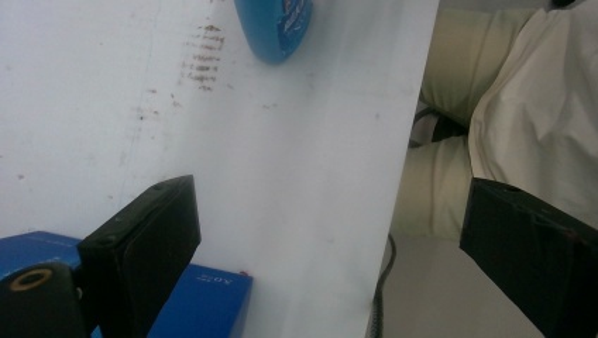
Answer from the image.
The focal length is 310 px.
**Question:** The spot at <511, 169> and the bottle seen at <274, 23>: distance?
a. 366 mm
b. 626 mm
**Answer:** a

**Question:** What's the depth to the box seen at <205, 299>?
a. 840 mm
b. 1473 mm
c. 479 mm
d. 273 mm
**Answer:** d

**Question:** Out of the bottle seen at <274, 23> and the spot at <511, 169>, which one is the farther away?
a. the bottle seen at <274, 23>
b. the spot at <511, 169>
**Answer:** b

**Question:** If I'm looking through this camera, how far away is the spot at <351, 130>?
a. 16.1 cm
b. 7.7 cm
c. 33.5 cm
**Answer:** c

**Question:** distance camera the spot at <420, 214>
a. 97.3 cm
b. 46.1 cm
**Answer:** b

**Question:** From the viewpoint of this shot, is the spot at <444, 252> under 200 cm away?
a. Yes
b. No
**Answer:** a

